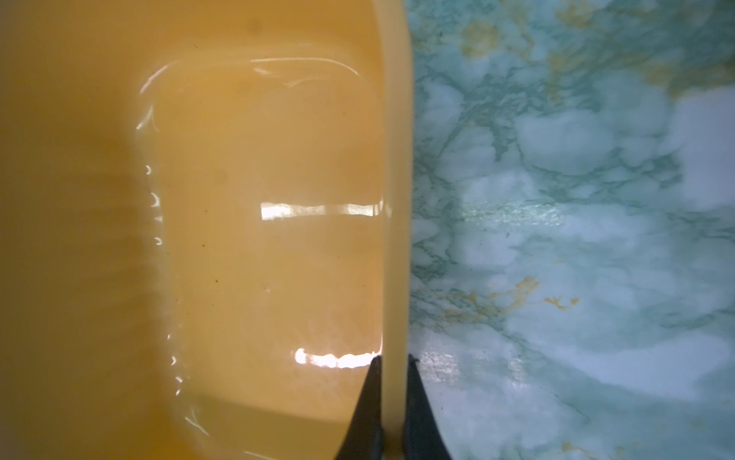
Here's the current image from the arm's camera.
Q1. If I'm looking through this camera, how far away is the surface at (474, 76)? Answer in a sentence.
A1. The surface at (474, 76) sits 4.2 in from the camera.

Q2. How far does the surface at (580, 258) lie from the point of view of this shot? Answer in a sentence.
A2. The photo places the surface at (580, 258) at a depth of 4.4 in.

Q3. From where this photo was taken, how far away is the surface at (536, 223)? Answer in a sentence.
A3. By my estimate, the surface at (536, 223) is 4.4 in from the camera.

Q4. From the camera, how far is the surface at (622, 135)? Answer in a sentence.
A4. The camera is separated from the surface at (622, 135) by 4.0 in.

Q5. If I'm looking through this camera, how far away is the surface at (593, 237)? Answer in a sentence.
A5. The distance between the lens and the surface at (593, 237) is 4.3 in.

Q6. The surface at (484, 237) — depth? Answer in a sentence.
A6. In camera coordinates, the surface at (484, 237) has a depth of 4.6 in.

